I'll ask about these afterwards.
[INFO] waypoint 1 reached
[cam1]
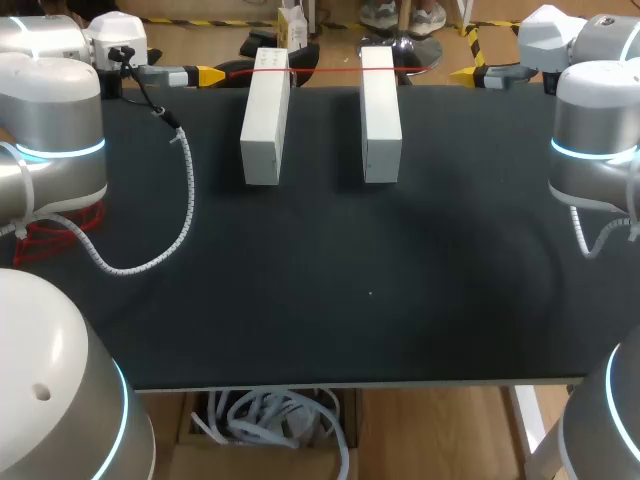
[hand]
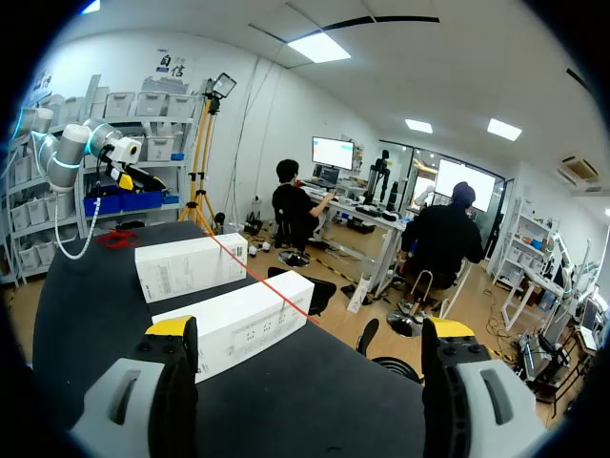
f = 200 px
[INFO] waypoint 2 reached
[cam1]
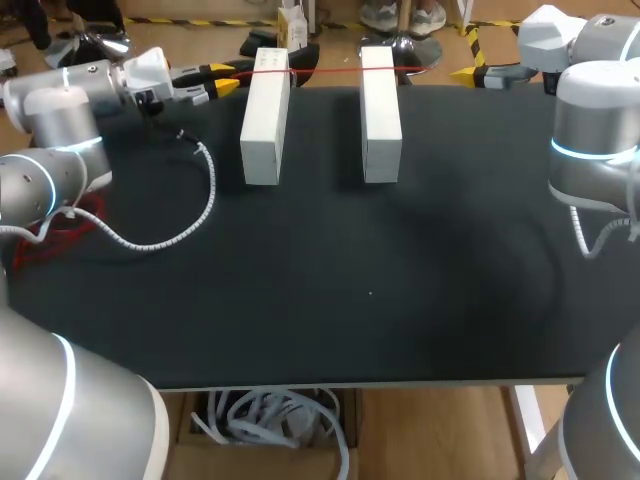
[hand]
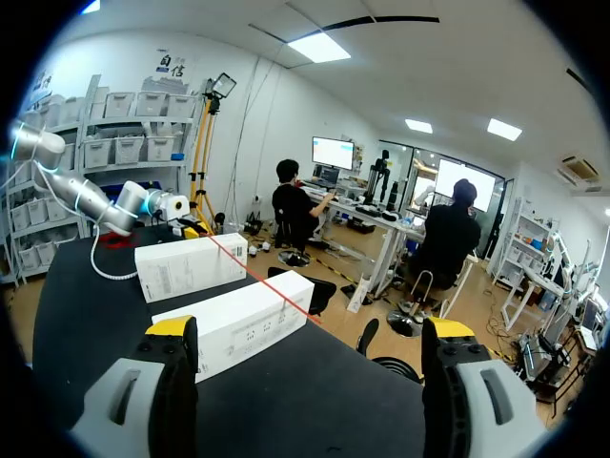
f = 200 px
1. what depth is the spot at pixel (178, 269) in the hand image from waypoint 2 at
Roughly 0.36 meters
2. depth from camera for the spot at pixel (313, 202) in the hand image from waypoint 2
Roughly 2.07 meters
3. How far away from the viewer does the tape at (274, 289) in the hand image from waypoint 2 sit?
Roughly 0.31 meters
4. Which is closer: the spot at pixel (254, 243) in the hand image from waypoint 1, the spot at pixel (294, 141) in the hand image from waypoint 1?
The spot at pixel (254, 243) in the hand image from waypoint 1
